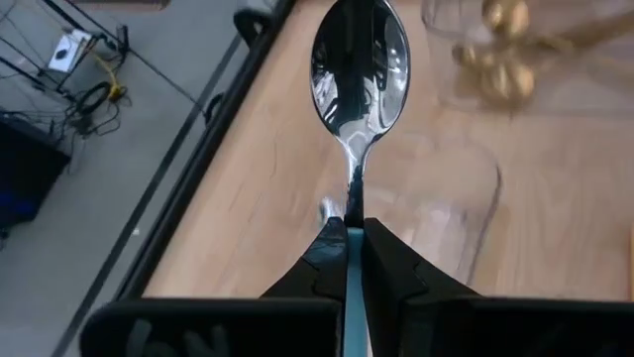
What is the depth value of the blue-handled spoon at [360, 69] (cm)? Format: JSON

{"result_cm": 10.1}

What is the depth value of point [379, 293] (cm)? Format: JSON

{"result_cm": 7.6}

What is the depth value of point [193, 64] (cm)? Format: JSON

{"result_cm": 209.6}

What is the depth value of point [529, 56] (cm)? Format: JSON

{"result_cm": 31.2}

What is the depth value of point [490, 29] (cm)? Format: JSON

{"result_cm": 33.1}

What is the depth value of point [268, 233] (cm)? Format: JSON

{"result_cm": 34.9}

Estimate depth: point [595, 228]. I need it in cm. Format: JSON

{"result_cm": 24.8}

